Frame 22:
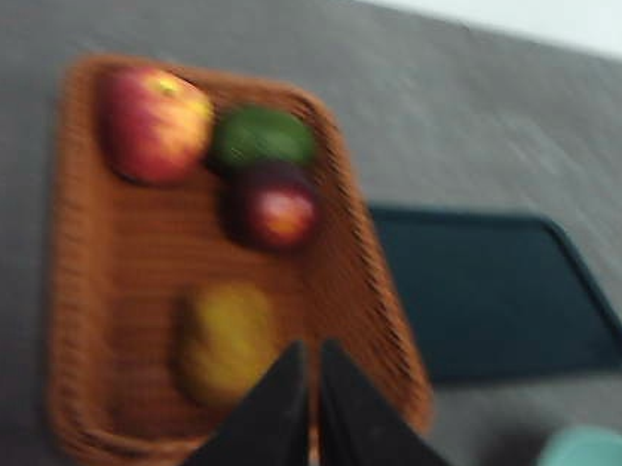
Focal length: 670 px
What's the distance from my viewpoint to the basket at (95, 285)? 37.7 cm
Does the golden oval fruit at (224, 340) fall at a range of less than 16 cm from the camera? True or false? False
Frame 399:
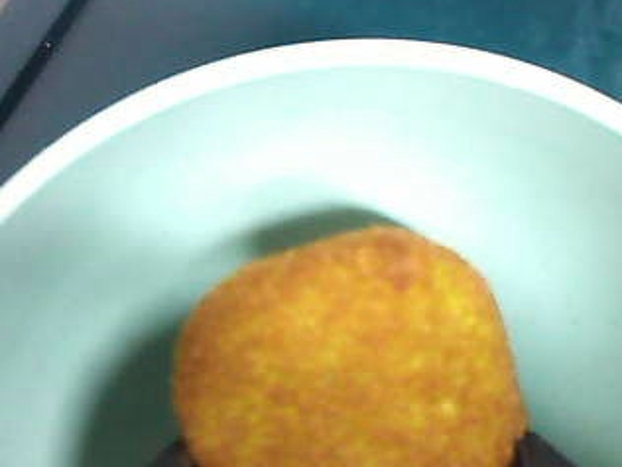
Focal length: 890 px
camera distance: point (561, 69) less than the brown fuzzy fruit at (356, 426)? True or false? False
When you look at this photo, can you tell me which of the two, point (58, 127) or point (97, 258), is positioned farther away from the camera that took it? Point (58, 127)
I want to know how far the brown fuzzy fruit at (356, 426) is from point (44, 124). 9.8 cm
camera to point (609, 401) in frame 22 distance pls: 51.9 cm
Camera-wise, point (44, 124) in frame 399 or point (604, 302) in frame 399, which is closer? Point (604, 302) in frame 399
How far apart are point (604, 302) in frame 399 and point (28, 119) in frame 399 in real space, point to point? 11.0 cm
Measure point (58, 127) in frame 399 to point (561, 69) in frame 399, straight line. 9.7 cm
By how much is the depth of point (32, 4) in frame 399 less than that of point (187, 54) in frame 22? 43.0 cm
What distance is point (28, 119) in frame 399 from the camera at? 17.3 cm
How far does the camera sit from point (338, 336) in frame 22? 42.8 cm
